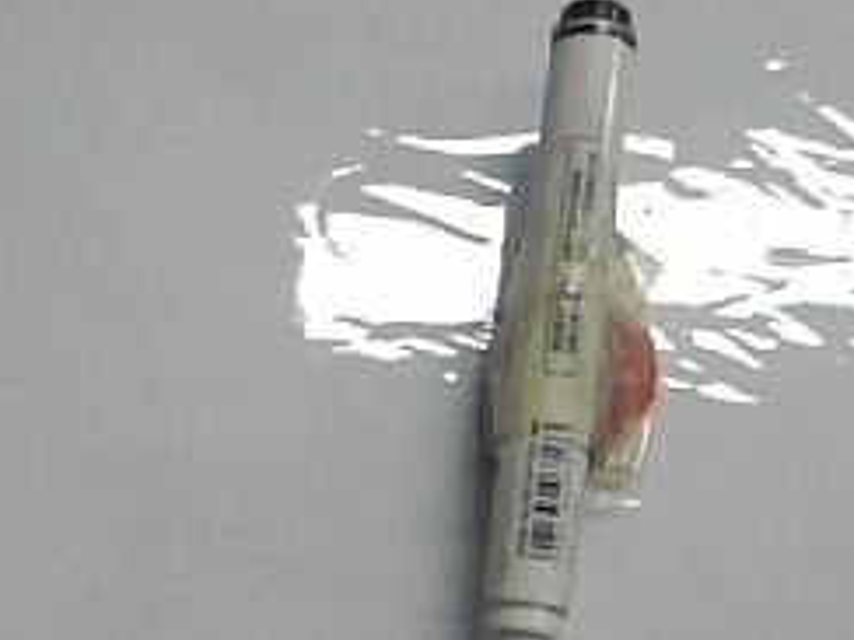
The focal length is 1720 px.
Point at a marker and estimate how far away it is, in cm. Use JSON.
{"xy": [554, 302], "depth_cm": 29.3}
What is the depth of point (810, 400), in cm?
31.7
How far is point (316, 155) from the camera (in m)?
0.329
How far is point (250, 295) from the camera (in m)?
0.320
